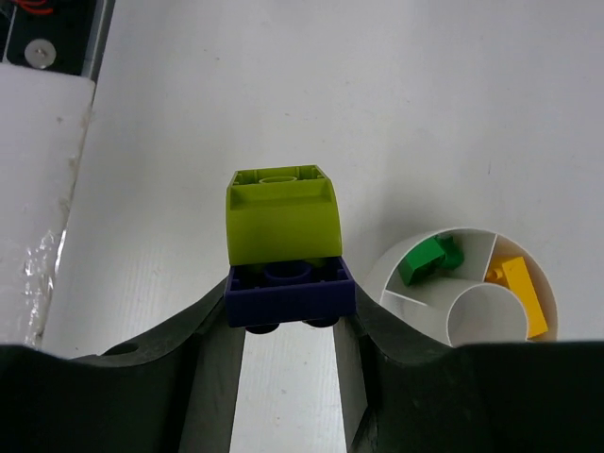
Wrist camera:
The point at (177,92) and the point at (279,290): which is further from the camera?

the point at (177,92)

what is distance of the point at (525,160) to the camera
Answer in m.

0.404 m

Ranking the point at (536,207) and the point at (381,356) by distance from the camera, which comes out farther?

the point at (536,207)

Let me know the depth of the point at (15,282). Answer in m.

0.356 m

What is the distance between the camera and the point at (307,58)? Answer in m.

0.396 m

In the actual world, the point at (381,356) is how far from the point at (279,290)? Answer in m.

0.036 m

